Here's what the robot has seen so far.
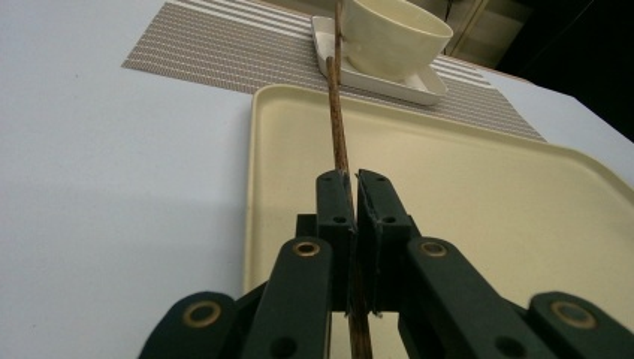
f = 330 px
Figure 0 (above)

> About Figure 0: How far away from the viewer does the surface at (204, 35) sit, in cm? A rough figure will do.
It's about 31 centimeters away.
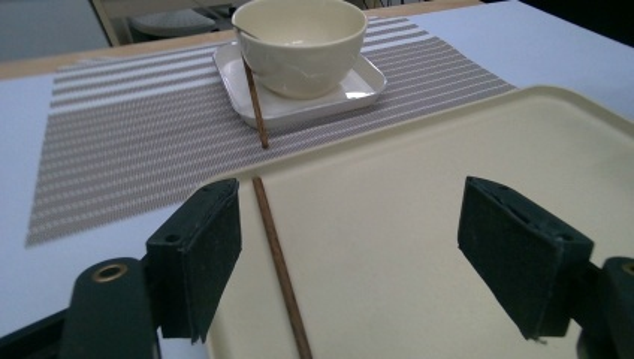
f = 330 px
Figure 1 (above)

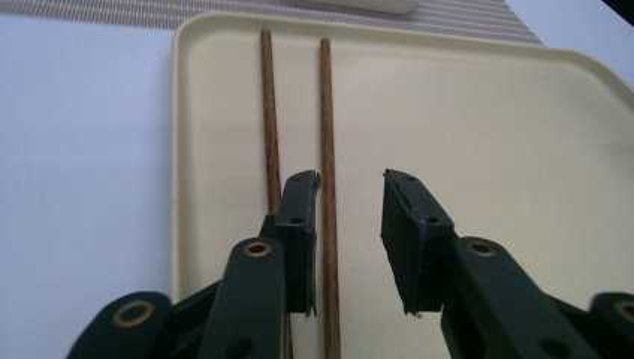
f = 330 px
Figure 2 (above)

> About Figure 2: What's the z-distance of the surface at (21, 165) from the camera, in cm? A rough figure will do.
It's about 13 centimeters away.
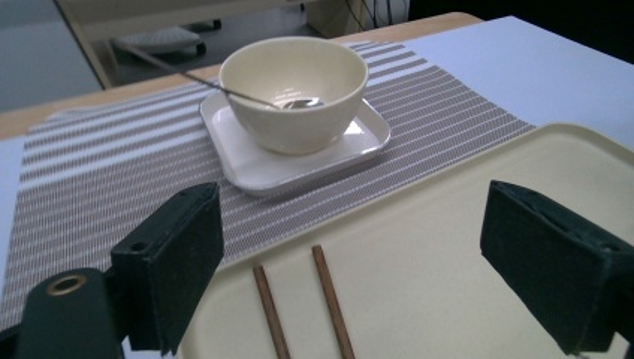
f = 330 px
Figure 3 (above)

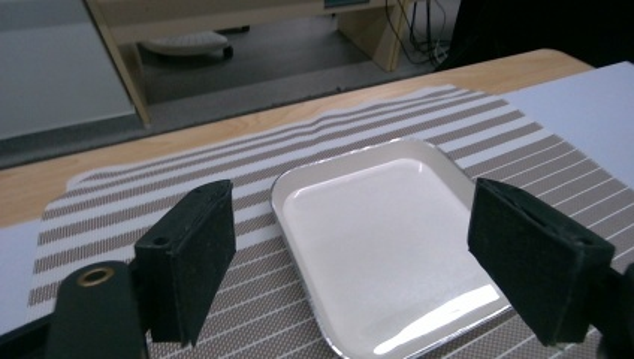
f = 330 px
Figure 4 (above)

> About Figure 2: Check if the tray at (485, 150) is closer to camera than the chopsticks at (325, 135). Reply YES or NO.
NO
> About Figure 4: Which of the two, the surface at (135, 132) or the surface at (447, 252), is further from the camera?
The more distant is the surface at (135, 132).
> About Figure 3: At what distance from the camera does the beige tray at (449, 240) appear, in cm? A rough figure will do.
Estimated at 23 centimeters.
